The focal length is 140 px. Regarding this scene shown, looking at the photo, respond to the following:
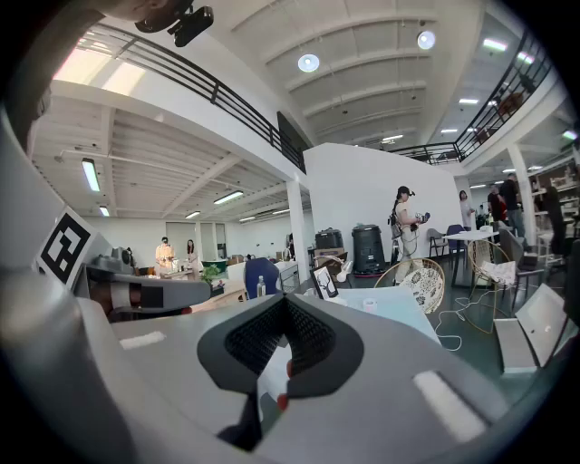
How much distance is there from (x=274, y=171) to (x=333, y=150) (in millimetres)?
2040

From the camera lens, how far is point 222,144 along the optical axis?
1598mm

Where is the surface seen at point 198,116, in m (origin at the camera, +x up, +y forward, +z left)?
(1.271, 1.134, 1.034)

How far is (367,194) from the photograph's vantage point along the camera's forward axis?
304.9 centimetres

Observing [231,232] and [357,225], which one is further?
[231,232]

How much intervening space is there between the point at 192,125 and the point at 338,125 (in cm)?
556.1

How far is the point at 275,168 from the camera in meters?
2.52

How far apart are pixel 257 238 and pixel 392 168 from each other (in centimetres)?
562.4

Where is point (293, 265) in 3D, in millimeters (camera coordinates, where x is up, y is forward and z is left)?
(-741, 2638, -92)

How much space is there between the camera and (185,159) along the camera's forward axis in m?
2.02

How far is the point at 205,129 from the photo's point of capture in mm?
1250

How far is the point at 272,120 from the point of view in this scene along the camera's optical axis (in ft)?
10.19

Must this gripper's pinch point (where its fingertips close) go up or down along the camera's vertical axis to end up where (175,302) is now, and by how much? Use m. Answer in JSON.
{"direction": "down", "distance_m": 0.045}

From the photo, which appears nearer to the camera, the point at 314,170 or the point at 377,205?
the point at 377,205

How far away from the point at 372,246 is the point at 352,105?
197.52 inches

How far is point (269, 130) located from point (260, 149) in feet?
3.38

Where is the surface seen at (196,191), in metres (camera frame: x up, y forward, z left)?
(0.982, 3.277, 2.525)

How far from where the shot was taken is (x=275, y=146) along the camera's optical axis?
282.4cm

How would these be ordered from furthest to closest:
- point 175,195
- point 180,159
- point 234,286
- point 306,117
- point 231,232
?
point 231,232, point 306,117, point 175,195, point 180,159, point 234,286

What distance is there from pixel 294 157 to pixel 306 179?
31.10 inches

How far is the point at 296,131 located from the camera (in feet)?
14.45

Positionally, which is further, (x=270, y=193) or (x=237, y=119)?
(x=270, y=193)

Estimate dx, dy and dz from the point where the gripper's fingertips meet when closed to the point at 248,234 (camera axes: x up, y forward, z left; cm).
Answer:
(-25.9, 606.5, 182.7)

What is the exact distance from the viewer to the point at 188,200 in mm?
3782

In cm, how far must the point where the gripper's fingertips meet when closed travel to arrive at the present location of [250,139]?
244.2

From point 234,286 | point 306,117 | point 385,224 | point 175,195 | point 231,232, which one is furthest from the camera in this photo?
point 231,232

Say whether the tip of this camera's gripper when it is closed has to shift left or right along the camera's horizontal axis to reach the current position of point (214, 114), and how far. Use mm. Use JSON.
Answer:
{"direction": "left", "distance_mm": 953}
